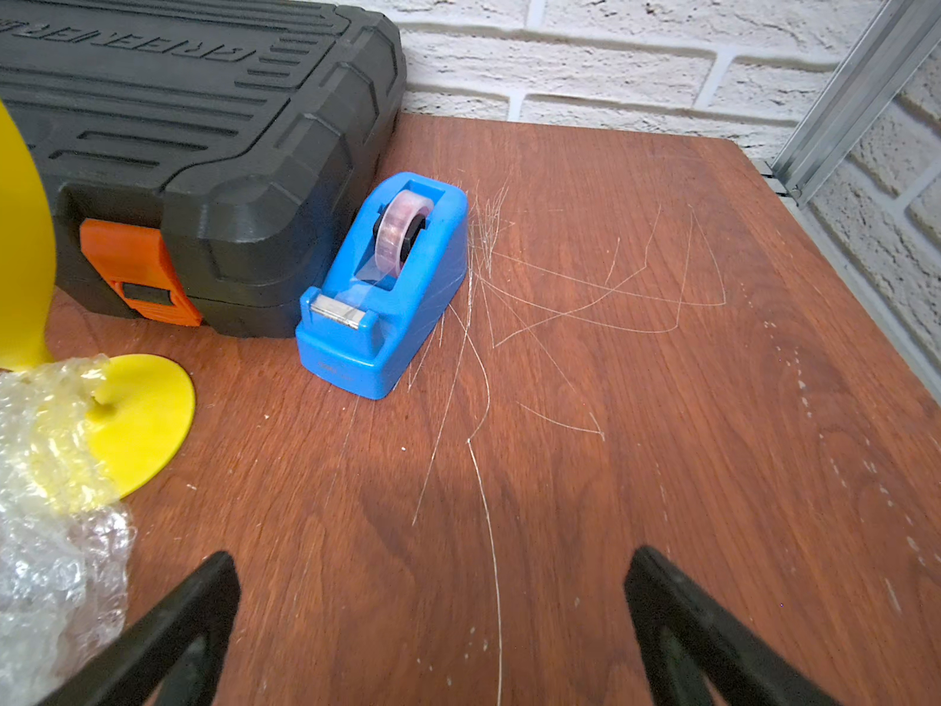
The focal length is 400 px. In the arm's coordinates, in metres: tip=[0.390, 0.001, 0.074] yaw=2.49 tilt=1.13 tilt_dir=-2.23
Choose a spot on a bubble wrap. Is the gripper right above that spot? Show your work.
Bubble wrap: pixel (13, 535)
Going straight down, the gripper lands at: (434, 611)
Gap right in the image ≈ -0.161 m
Gap up in the image ≈ 0.020 m
Image right, in the arm's axes = (cos(yaw), sin(yaw)) = (cos(2.49), sin(2.49)) = (-0.795, 0.606)
Image up, in the arm's axes = (-sin(yaw), cos(yaw)) = (-0.606, -0.795)
Move = gap right × image right + gap up × image up = -0.161 × (-0.795, 0.606) + 0.020 × (-0.606, -0.795) = (0.116, -0.113) m
New position = tip + move = (0.390, 0.001) + (0.116, -0.113) = (0.506, -0.112) m
Length of the move = √(0.116² + (-0.113)²) = 0.162 m
Lined up (within 0.02 m)? 0.162 ≥ 0.02, so no
